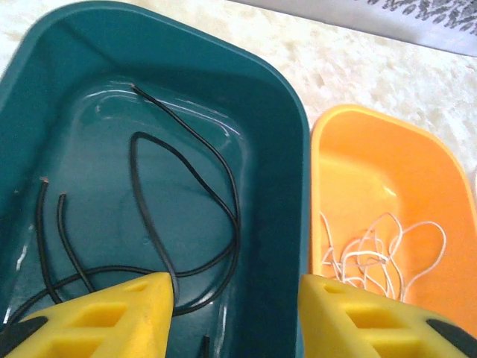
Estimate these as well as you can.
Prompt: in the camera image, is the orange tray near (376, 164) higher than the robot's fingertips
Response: Yes.

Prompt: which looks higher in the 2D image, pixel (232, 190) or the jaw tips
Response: Pixel (232, 190) is higher in the 2D image.

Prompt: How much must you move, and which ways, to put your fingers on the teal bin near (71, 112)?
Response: 109 mm left, 29 mm up and 123 mm forward to get there.

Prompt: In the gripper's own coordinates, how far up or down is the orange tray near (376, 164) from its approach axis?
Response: For the arm to point straight at the orange tray near (376, 164), its up/down shift in the gripper's own frame is 37 mm down.

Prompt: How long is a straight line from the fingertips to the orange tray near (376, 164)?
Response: It measures 238 mm.

